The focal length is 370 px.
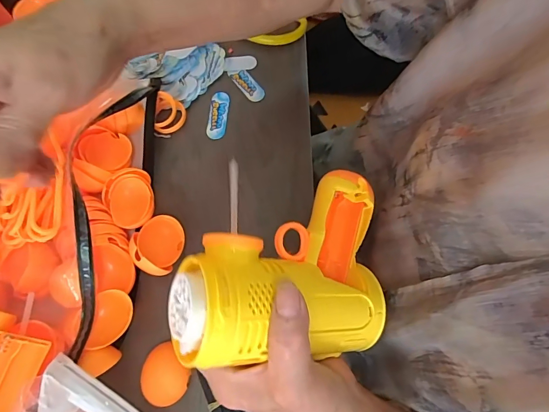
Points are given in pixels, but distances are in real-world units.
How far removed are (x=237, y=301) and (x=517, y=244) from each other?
144mm

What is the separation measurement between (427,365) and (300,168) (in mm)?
191

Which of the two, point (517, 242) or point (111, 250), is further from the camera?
point (111, 250)

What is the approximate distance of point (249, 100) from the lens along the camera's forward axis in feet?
1.212

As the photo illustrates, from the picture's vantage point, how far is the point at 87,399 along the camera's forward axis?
9.03 inches

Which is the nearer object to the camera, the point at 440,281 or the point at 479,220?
the point at 479,220

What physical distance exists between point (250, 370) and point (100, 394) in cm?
10.3

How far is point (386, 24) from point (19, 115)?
27.2 cm

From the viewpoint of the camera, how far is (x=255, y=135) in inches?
14.12

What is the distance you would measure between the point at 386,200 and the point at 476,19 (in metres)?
0.136

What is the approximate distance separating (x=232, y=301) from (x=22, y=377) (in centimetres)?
15.9

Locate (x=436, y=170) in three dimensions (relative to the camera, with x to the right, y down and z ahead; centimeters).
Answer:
(10.2, -2.2, 23.4)

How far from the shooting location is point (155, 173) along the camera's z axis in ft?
1.112

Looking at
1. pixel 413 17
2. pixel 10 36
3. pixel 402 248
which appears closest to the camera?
pixel 10 36

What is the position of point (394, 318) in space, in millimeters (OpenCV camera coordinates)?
(82, 77, 256)

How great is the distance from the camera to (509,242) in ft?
0.627

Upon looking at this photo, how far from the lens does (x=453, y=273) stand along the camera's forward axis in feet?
0.708

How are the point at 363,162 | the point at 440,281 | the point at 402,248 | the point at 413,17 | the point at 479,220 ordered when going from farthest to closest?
the point at 363,162
the point at 413,17
the point at 402,248
the point at 440,281
the point at 479,220

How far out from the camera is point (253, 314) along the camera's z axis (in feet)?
0.619

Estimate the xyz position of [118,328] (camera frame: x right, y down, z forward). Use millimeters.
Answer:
(-112, 88, 268)

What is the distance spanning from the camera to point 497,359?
191mm

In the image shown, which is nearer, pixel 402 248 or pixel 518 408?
pixel 518 408

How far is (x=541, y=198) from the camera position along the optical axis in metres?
0.182
